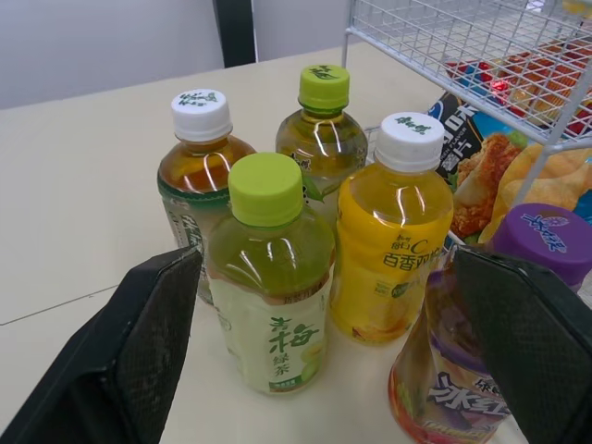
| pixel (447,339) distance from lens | 14.5 centimetres. |
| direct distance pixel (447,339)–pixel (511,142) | 17.0 centimetres. |
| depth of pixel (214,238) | 16.9 centimetres. |
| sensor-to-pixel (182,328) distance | 8.4 centimetres. |
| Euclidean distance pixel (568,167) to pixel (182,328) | 25.1 centimetres. |
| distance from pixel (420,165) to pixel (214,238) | 10.0 centimetres. |
